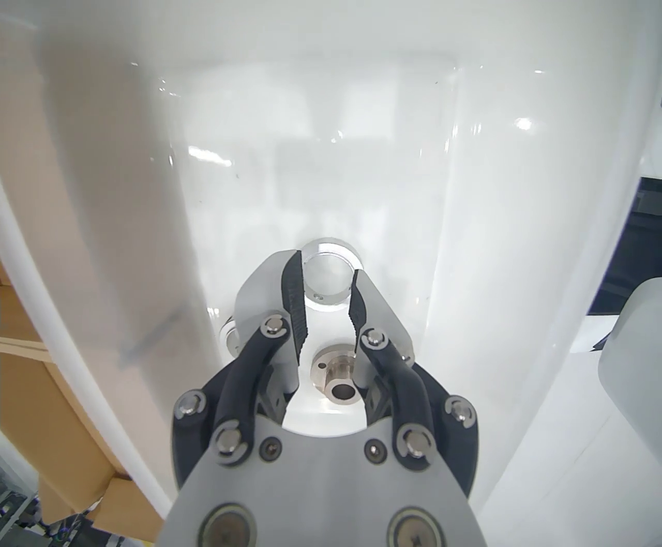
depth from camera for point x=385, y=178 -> 0.148 meters
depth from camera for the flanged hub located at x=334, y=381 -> 0.188 meters
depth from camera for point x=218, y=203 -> 0.162 meters
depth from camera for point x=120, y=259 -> 0.124 meters
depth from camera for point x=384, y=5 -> 0.111 meters
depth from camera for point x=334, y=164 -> 0.147 meters
